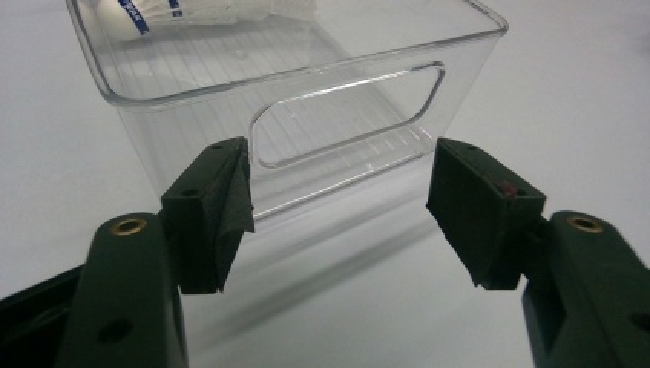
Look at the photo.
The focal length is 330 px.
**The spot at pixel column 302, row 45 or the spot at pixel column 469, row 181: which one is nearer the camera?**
the spot at pixel column 469, row 181

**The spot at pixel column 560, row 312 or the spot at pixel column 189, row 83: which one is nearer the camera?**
the spot at pixel column 560, row 312

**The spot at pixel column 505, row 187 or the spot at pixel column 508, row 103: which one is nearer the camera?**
the spot at pixel column 505, row 187

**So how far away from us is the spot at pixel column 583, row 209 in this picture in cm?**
19.3 cm

